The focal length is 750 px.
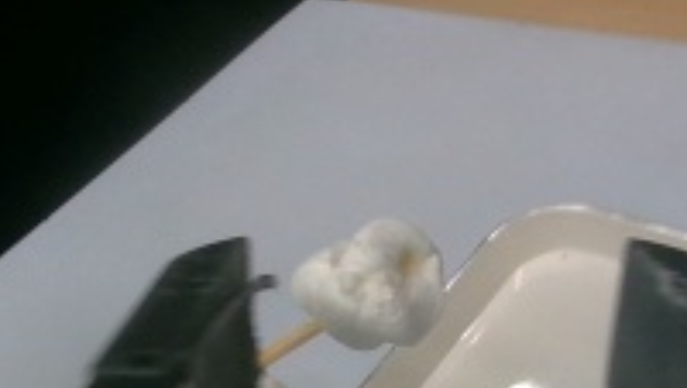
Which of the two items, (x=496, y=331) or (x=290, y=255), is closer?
(x=496, y=331)

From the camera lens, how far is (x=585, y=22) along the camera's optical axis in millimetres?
440

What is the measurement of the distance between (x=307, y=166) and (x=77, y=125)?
1.759ft

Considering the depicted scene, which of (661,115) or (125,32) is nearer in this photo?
(661,115)

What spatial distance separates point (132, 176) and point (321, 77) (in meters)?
0.137

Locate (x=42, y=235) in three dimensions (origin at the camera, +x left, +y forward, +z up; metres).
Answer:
(0.192, 0.480, -0.027)

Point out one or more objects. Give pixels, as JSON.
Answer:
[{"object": "top marshmallow", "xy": [372, 286]}]

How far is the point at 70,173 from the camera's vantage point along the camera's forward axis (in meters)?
0.858

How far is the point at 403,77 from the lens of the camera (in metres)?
0.438

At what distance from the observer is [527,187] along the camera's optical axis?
32.8 centimetres

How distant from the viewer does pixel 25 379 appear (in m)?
0.375

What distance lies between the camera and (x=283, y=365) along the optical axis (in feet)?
1.016

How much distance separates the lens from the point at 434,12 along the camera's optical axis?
0.480 metres

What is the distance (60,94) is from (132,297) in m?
0.530

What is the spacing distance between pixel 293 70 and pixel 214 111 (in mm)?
59

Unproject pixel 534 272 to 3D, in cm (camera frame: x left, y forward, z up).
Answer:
(-7.4, 28.8, -3.1)

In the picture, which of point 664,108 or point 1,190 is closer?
point 664,108

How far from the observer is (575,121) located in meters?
0.347
